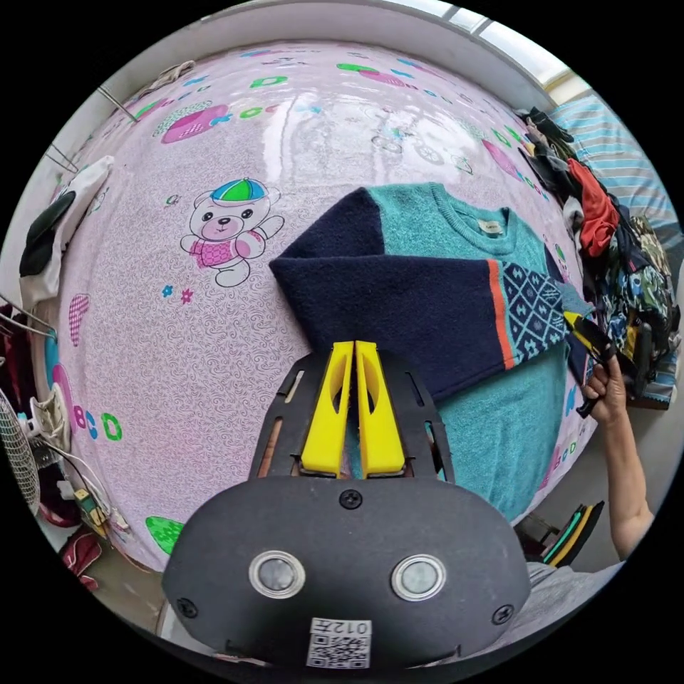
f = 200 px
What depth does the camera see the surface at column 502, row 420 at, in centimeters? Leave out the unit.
24.5
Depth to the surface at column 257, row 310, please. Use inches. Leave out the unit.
7.1
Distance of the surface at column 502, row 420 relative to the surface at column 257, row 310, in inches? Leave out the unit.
14.6
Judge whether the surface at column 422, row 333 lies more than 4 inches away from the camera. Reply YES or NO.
YES
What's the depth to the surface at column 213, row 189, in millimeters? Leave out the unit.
171
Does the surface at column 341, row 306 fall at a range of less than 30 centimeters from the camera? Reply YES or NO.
YES
